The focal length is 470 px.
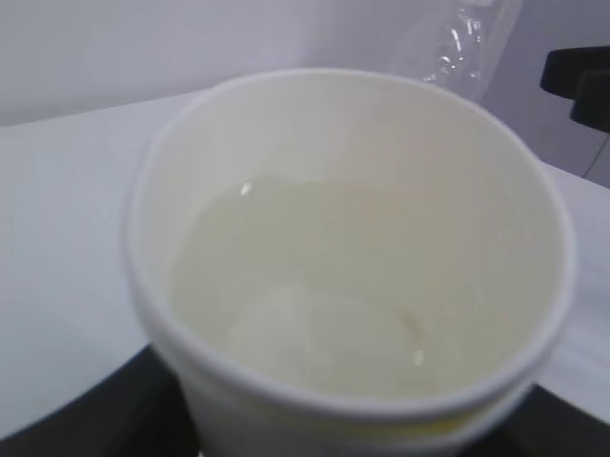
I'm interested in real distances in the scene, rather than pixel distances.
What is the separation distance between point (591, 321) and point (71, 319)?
28.8 cm

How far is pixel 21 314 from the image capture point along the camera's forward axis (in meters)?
0.19

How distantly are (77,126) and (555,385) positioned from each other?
0.33m

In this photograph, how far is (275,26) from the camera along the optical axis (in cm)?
50.0

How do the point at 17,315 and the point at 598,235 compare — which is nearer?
the point at 17,315

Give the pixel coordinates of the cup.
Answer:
(353, 171)

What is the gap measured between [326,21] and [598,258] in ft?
1.27

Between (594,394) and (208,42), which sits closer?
(594,394)

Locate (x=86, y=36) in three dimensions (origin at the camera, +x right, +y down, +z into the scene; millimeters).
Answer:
(-161, -130, 347)

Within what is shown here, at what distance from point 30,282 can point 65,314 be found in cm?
2.5

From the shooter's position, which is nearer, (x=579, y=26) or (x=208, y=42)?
(x=208, y=42)

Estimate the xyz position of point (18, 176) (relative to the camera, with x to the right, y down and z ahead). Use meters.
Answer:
(-0.161, -0.020, 0.266)

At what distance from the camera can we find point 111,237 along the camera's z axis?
24.4cm

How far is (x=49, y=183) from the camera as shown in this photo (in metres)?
0.27

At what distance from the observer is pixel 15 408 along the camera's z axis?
161mm

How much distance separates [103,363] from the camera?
0.18 metres

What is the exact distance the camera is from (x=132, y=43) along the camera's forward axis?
0.38 m

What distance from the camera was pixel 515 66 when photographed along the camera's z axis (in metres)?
1.13
